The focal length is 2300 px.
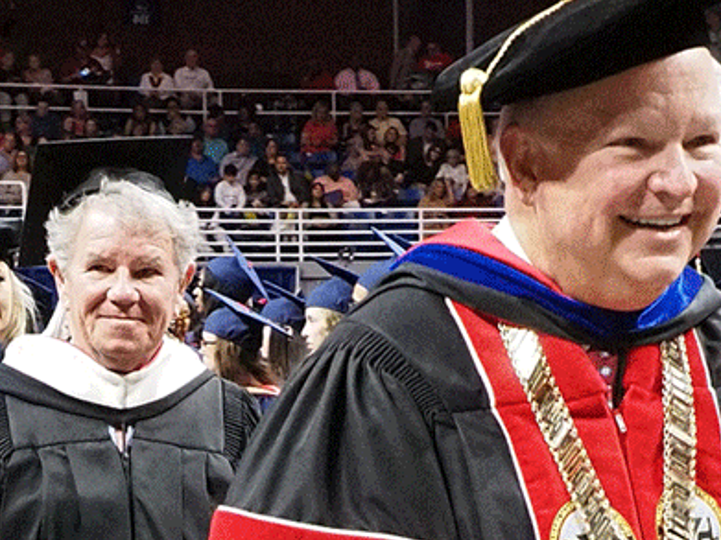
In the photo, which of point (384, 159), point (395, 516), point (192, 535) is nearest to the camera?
point (395, 516)

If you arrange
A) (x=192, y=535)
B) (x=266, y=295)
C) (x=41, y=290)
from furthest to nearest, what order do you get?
(x=266, y=295), (x=41, y=290), (x=192, y=535)

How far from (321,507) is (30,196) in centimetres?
288

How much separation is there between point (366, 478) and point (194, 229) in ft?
7.83

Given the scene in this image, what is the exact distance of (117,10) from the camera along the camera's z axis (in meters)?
27.3

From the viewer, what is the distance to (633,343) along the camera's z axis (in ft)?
7.44

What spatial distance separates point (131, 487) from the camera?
4.25 meters

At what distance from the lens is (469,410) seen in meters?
2.20

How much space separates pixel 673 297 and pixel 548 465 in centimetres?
23

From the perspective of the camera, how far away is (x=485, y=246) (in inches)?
89.9

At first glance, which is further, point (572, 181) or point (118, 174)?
point (118, 174)

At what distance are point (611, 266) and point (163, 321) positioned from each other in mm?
2262

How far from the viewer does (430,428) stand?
2.21m

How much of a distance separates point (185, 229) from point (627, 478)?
229 centimetres

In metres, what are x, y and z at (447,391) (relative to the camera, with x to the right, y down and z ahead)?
(0.08, 0.12, 2.21)

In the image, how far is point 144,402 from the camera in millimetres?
4336

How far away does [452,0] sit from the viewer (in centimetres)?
2807

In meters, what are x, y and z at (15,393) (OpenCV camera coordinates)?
(-0.64, 0.23, 4.34)

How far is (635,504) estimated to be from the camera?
226 cm

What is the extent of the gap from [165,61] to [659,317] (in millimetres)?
25472

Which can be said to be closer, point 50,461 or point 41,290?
point 50,461

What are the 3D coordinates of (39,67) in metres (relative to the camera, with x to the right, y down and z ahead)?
(-3.48, -2.21, 25.45)

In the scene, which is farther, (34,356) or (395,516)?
(34,356)
